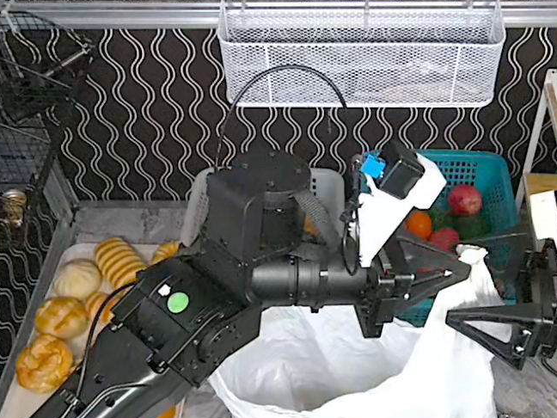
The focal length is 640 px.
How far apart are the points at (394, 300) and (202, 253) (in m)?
0.150
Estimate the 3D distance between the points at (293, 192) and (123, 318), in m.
0.148
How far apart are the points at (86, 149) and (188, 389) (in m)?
0.851
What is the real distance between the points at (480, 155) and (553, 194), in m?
0.656
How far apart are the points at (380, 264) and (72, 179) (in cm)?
93.3
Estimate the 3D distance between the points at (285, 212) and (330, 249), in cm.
7.1
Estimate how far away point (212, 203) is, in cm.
44.6
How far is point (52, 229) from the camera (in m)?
1.248
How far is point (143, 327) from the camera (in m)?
0.444
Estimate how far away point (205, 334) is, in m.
0.439
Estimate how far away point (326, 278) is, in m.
0.503
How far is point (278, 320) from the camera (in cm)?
80.1
